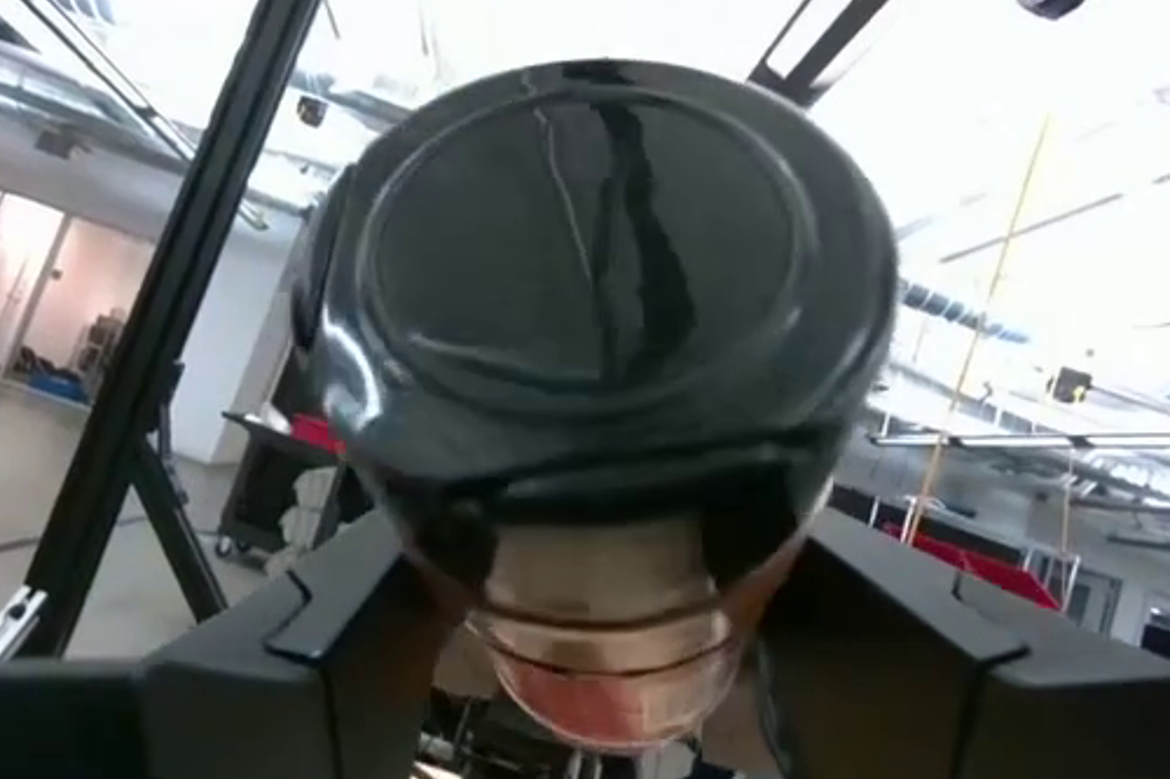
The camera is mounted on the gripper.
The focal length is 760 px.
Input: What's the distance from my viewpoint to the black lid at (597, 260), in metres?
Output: The camera is 0.065 m from the black lid at (597, 260).
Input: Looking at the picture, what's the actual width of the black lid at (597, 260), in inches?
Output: Somewhere near 2.0 in.
